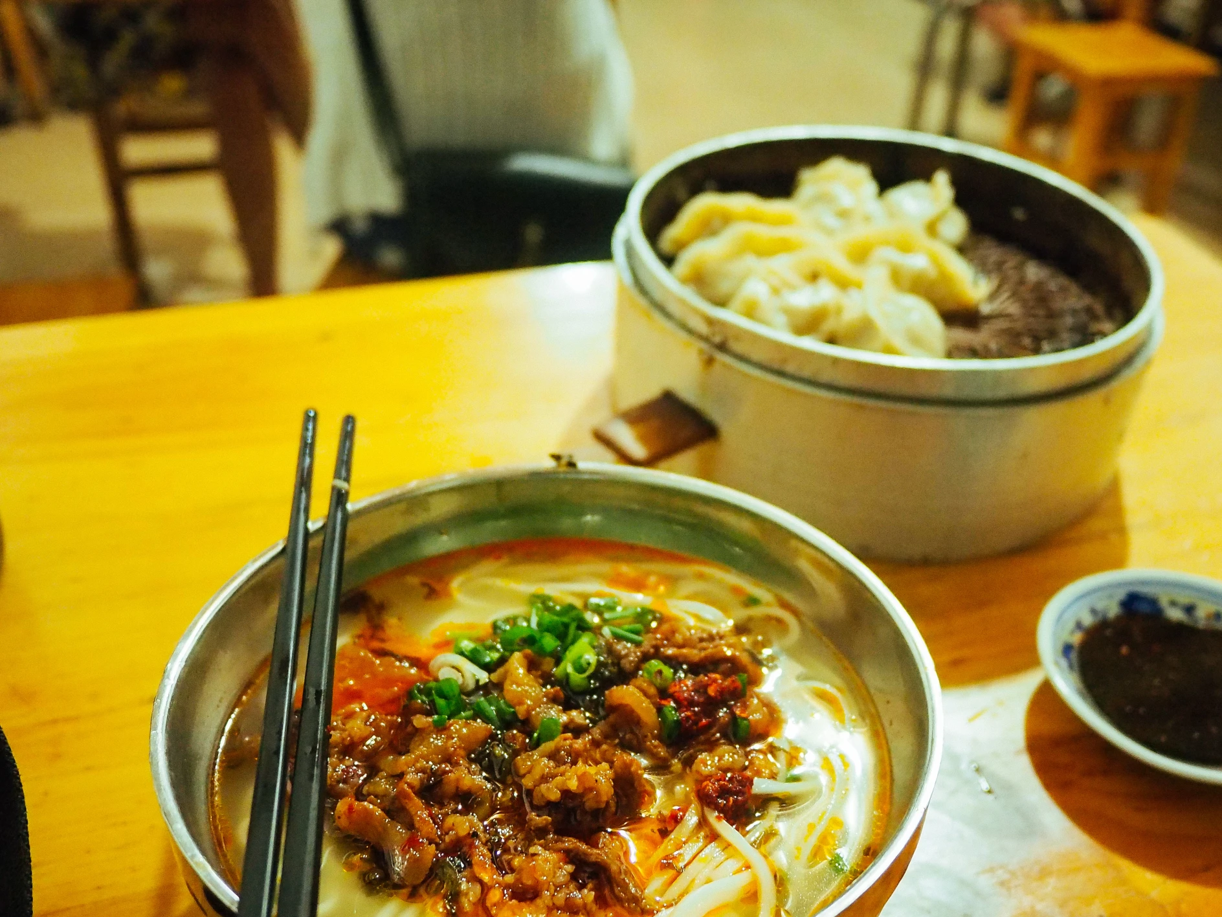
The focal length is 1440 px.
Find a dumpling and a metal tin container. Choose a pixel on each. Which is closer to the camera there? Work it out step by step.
Dumpling: at (920, 266), depth ≈ 53.5 cm
Metal tin container: at (892, 407), depth ≈ 45.4 cm
Depths: 45.4 < 53.5
Closer: metal tin container
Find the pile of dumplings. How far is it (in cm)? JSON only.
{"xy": [835, 257], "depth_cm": 53.4}
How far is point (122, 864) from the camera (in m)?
0.38
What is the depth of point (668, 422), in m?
0.48
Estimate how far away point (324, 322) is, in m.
0.59
